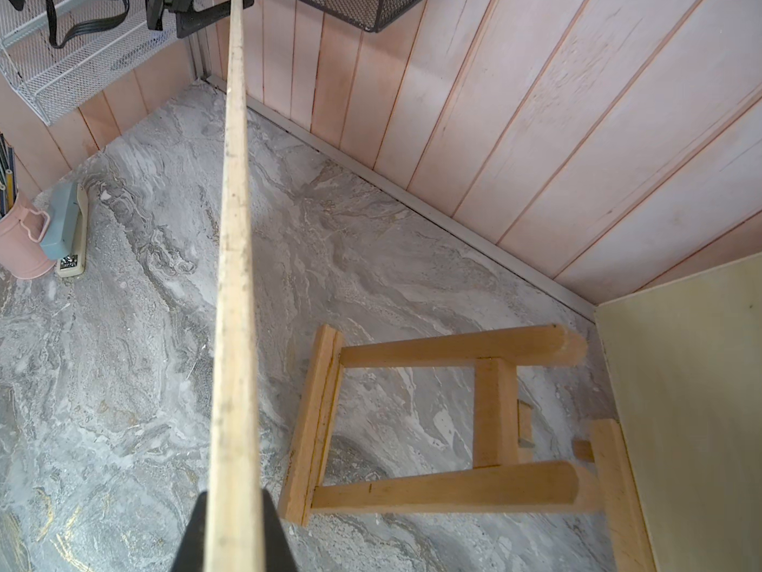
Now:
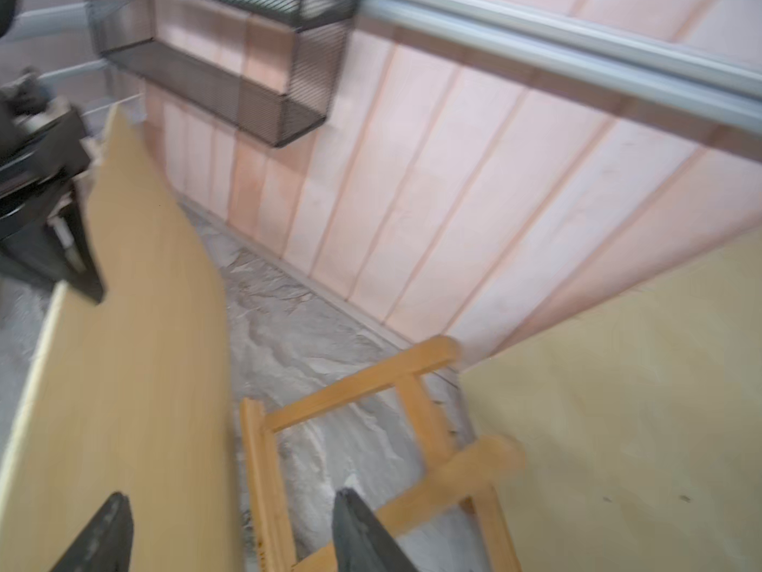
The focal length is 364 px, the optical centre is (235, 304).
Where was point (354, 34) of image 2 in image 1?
out of view
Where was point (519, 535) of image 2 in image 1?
[652, 496]
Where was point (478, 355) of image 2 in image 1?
[628, 283]
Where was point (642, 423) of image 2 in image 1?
out of view
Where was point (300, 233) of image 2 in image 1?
[397, 137]
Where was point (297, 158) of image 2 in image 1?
[401, 39]
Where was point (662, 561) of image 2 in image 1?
out of view
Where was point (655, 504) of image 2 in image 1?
out of view
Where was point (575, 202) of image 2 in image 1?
out of view
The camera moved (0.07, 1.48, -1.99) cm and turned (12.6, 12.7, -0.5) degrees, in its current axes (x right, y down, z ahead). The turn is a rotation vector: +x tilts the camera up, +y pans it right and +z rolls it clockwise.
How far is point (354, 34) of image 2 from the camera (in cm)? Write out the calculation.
Same point in image 1: out of view, so can't triangulate
Depth ≈ 44.1 cm
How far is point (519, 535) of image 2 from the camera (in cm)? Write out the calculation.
Same point in image 1: (652, 496)
Lens distortion: small, but non-square pixels can throw off triangulation
Depth ≈ 36.2 cm
